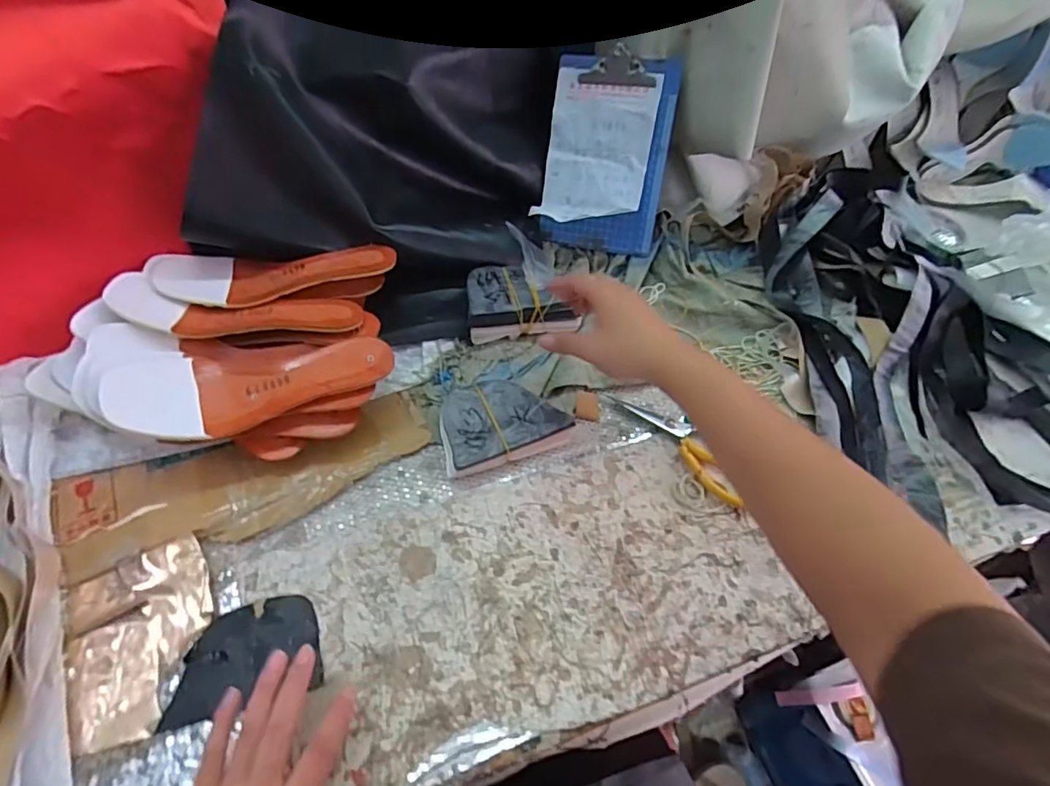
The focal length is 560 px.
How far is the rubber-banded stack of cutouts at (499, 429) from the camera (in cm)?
56.3
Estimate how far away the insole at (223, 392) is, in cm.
50.7
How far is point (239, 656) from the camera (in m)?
0.43
